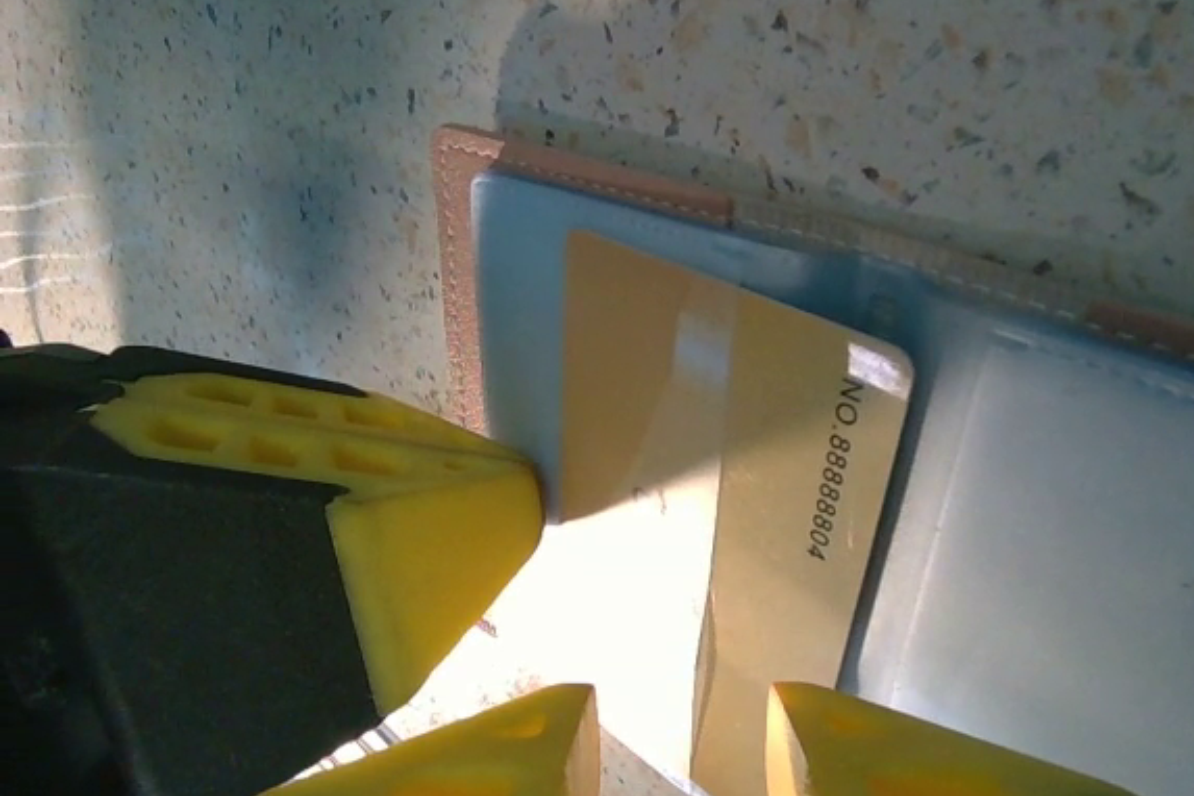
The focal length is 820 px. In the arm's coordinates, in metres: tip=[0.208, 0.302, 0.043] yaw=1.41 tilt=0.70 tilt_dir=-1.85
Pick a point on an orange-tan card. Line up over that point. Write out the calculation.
Orange-tan card: at (688, 455)
Spot straight below the gripper: (807, 614)
Offset right in the image ≈ -0.019 m
Offset up in the image ≈ 0.018 m
Image right, in the arm's axes = (cos(yaw), sin(yaw)) = (cos(1.41), sin(1.41)) = (0.160, 0.987)
Image up, in the arm's axes = (-sin(yaw), cos(yaw)) = (-0.987, 0.160)
Move = offset right · image right + offset up · image up = -0.019 · (0.160, 0.987) + 0.018 · (-0.987, 0.160) = (-0.021, -0.016) m
Goal = tip + move = (0.208, 0.302) + (-0.021, -0.016) = (0.187, 0.286) m
Length of the move = √((-0.021)² + (-0.016)²) = 0.026 m
Lined up to begin with (within 0.02 m)? 0.026 ≥ 0.02, so no
